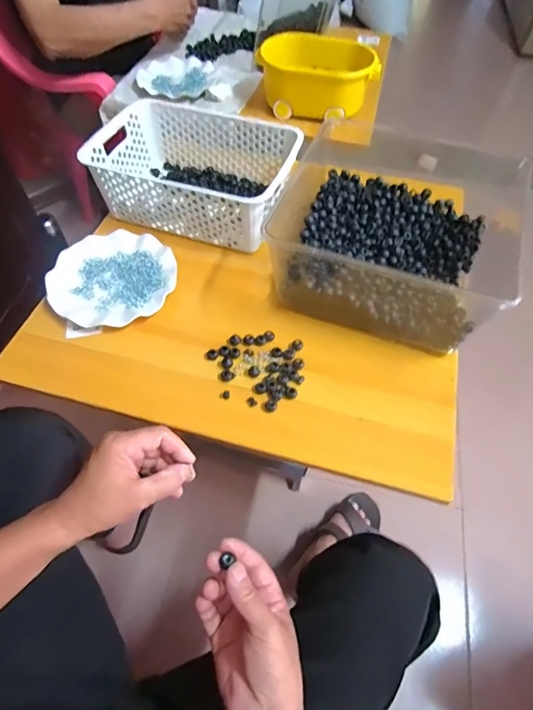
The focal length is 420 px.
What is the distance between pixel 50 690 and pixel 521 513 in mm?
1096

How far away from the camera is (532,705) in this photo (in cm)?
88.1

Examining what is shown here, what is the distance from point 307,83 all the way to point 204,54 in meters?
0.354

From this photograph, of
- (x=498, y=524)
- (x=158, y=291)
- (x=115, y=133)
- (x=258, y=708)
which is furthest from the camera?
(x=498, y=524)

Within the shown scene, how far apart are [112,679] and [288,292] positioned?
490 mm

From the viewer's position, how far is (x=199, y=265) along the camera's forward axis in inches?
25.71

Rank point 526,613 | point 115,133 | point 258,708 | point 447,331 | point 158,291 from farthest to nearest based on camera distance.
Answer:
point 526,613 → point 115,133 → point 158,291 → point 447,331 → point 258,708

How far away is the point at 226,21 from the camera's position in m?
1.203

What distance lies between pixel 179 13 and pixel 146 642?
1314 millimetres

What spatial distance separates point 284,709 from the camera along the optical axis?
0.323 meters

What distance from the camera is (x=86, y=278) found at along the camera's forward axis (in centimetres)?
62.8

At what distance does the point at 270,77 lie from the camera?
86.3 centimetres

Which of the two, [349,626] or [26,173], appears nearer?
[349,626]

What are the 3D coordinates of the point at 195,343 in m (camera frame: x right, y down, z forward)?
(-0.097, -0.016, 0.571)

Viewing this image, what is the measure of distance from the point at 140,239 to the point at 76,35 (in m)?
0.635

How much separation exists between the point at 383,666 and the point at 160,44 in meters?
1.342

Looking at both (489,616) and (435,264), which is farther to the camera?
(489,616)

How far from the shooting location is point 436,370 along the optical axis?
21.68 inches

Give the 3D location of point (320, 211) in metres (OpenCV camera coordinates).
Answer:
(0.084, -0.223, 0.647)

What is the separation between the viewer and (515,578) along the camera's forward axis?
102.8cm

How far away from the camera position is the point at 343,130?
0.866 metres

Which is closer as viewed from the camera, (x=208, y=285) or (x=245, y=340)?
(x=245, y=340)

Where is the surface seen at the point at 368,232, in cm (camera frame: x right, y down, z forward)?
(15.8, -19.1, 64.7)
